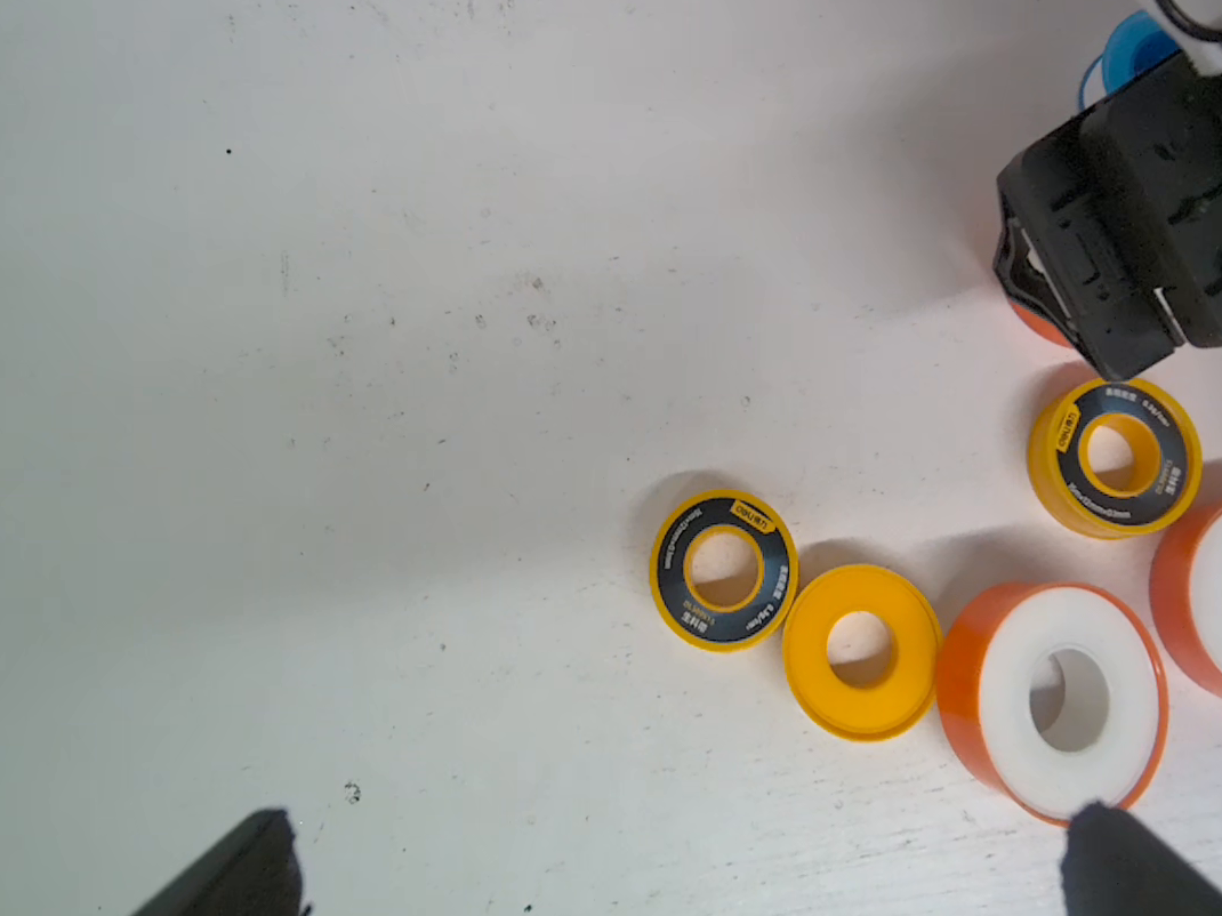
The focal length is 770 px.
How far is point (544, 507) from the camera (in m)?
0.30
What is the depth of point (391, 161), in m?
0.33
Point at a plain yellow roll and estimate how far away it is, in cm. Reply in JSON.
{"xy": [859, 689], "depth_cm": 26.9}
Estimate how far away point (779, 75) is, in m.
0.33
